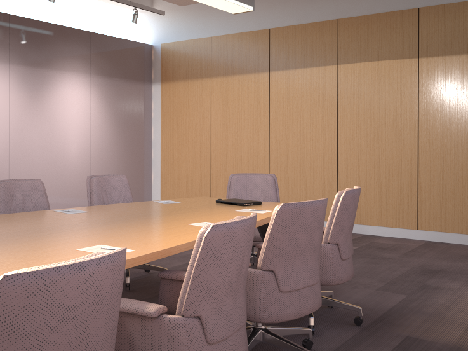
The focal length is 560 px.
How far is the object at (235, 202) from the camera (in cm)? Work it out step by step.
Edges: (216, 200), (261, 204)
Real size ≈ 38.3 cm
Size in the image = √((261 - 216)² + (204 - 200)²) = 45 px
Depth = focal length · real size / size in the image = 560 · 38.3 / 45 = 476.6 cm
